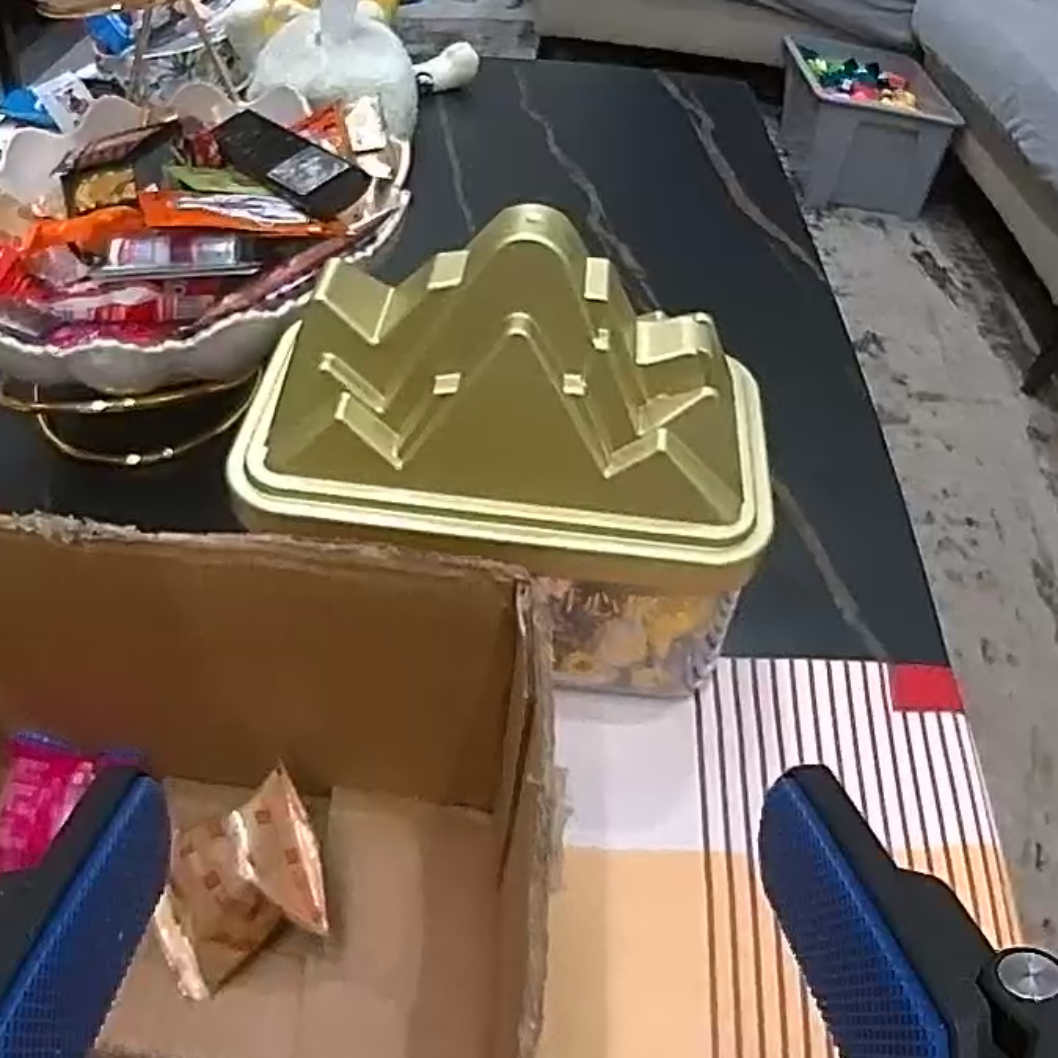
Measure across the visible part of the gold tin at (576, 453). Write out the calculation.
Real span ≈ 19.1 cm
Opposite edges: (302, 317), (764, 547)
Apparent span = √((764 - 302)² + (547 - 317)²) = 516 px
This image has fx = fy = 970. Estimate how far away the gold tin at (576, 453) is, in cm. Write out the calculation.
Depth = focal length · real span / apparent span = 970 · 19.1 / 516 = 35.9 cm
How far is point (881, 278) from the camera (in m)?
1.393
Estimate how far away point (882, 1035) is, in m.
0.077
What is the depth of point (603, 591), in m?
0.365
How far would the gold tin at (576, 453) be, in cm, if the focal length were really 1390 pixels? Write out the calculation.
Depth = focal length · real span / apparent span = 1390 · 19.1 / 516 = 51.5 cm
